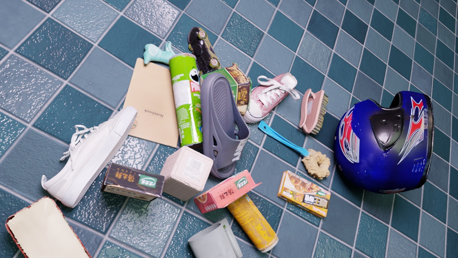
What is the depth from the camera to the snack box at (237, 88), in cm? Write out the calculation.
Edge pixels: (202, 74), (248, 109)
Actual span across the view: about 14.6 cm
Apparent span = sqrt((248 - 202)^2 + (109 - 74)^2) = 58 px
Focal length: about 330 px
Depth = focal length * actual span / apparent span = 330 * 14.6 / 58 = 83.1 cm
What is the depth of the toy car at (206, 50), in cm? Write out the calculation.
Edge pixels: (192, 27), (212, 71)
Actual span across the view: about 13.1 cm
Apparent span = sqrt((212 - 192)^2 + (71 - 27)^2) = 48 px
Depth = focal length * actual span / apparent span = 330 * 13.1 / 48 = 90.1 cm
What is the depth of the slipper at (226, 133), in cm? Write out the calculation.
Edge pixels: (220, 73), (225, 178)
Actual span across the view: about 24.4 cm
Apparent span = sqrt((225 - 220)^2 + (178 - 73)^2) = 105 px
Depth = focal length * actual span / apparent span = 330 * 24.4 / 105 = 76.7 cm
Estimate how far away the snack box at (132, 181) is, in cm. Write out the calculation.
Edge pixels: (104, 176), (162, 189)
Actual span across the view: about 12.2 cm
Apparent span = sqrt((162 - 104)^2 + (189 - 176)^2) = 59 px
Depth = focal length * actual span / apparent span = 330 * 12.2 / 59 = 68.2 cm
